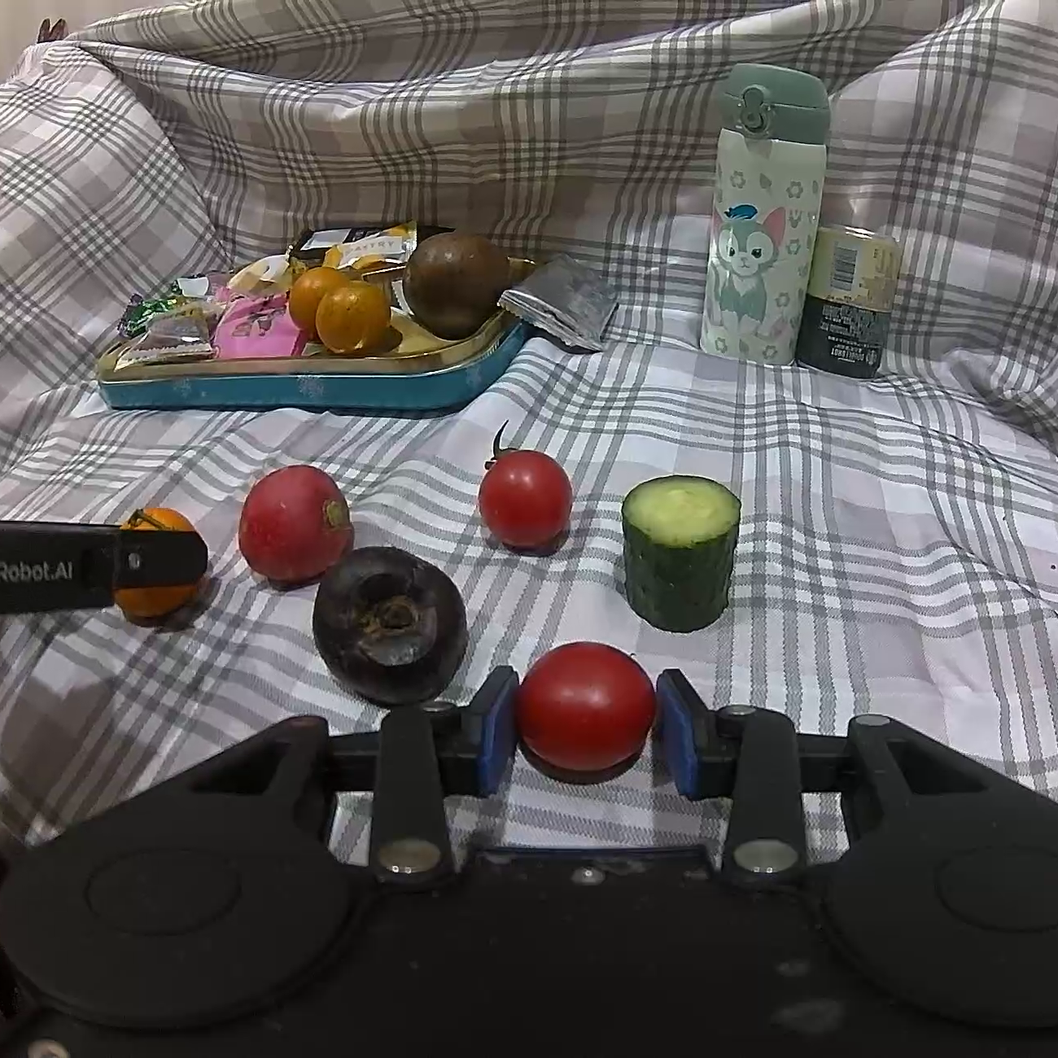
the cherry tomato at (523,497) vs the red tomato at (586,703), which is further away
The cherry tomato.
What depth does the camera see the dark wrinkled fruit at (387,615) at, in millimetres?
163 millimetres.
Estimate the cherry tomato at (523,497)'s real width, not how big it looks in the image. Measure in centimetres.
3.5 centimetres.
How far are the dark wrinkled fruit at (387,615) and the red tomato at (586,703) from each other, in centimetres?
6.9 centimetres.
